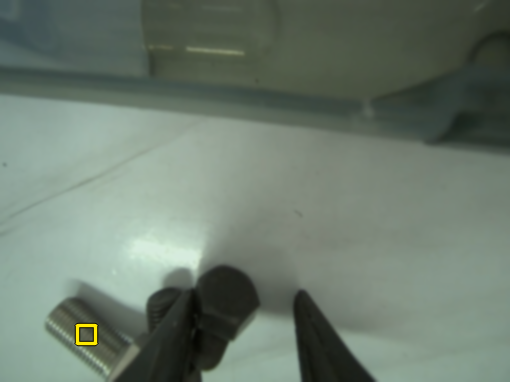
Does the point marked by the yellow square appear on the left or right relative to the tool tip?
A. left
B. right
A
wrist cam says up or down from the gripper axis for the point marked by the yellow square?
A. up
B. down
B
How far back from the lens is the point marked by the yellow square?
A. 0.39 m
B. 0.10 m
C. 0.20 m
B
